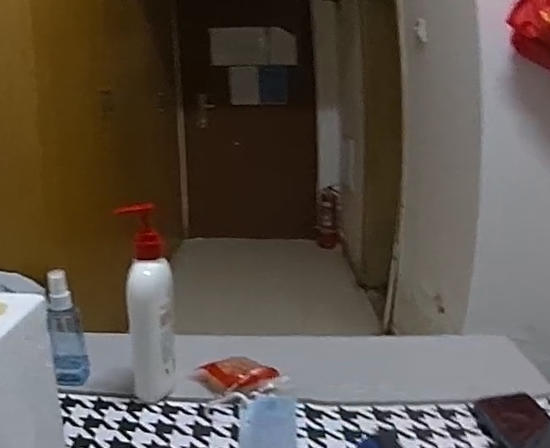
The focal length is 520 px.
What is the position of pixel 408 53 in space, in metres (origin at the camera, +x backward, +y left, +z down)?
(-1.989, -0.567, -0.684)

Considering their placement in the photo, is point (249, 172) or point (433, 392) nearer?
point (433, 392)

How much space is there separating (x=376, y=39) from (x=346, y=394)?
255.7 cm

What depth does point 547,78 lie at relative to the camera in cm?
130.4

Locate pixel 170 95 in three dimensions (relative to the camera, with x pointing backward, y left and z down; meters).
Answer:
(-3.598, 0.713, -0.923)

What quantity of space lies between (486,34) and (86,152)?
4.702ft

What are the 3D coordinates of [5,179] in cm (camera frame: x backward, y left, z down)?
(-145.2, 82.1, -15.3)

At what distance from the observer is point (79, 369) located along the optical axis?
0.524 metres

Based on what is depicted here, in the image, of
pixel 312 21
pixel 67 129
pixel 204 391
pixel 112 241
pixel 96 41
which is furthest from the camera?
pixel 312 21

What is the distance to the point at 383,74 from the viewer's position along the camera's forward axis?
277.1 cm

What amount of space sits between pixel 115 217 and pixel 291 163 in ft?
6.651

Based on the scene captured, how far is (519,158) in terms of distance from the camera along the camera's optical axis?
53.22 inches

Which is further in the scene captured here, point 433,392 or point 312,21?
point 312,21

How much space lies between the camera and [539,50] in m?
1.230

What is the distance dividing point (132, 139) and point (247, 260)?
52.92 inches

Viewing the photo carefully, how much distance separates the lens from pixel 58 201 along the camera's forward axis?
1.566m

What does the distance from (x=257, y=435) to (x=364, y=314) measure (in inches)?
95.55

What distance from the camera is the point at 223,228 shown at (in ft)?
13.446

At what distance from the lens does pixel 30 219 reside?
1484 millimetres

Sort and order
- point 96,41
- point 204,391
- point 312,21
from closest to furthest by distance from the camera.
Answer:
point 204,391, point 96,41, point 312,21

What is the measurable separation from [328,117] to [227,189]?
0.969 m

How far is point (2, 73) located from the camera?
1.379 metres
